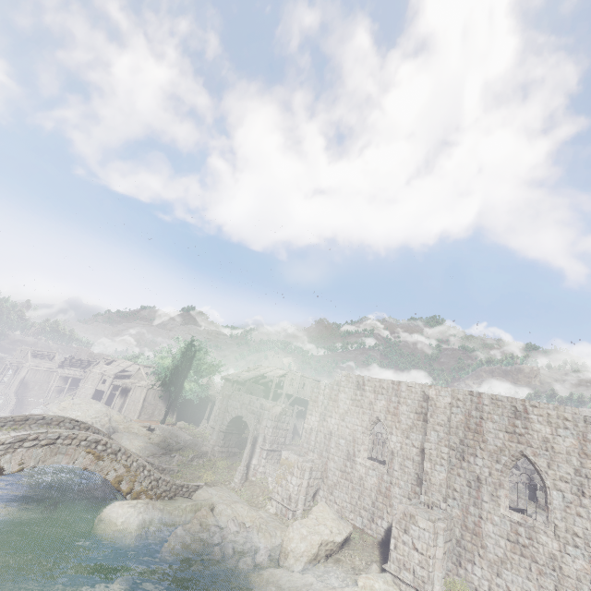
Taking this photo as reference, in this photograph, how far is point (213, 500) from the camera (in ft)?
68.3

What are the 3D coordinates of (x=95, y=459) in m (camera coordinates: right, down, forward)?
(-11.42, 9.36, 16.88)

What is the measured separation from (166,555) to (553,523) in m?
19.2

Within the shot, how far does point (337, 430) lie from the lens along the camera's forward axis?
22.9m

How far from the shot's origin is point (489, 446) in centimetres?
1669

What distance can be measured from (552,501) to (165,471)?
25.2 m

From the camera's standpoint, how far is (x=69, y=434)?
16.0 metres

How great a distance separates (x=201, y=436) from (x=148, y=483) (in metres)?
19.2

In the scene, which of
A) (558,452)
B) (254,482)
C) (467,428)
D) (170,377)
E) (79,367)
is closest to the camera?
(558,452)

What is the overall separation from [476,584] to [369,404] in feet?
33.7

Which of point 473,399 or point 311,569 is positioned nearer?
point 311,569

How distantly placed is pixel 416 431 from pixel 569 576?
8372 millimetres

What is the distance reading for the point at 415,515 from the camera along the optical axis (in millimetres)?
15133

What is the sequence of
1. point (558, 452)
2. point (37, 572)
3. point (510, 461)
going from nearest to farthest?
point (37, 572) → point (558, 452) → point (510, 461)

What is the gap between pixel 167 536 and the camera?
56.0ft

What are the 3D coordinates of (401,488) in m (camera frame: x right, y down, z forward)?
(6.65, 12.17, 18.59)

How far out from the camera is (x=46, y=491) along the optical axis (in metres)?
19.8

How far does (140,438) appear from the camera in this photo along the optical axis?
32.1 meters

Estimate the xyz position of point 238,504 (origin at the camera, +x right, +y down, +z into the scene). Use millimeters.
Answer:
(-3922, 14444, 20406)

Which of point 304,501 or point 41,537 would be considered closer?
point 41,537

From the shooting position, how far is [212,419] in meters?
40.6

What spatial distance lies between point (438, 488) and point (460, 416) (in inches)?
172

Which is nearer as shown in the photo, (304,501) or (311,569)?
(311,569)
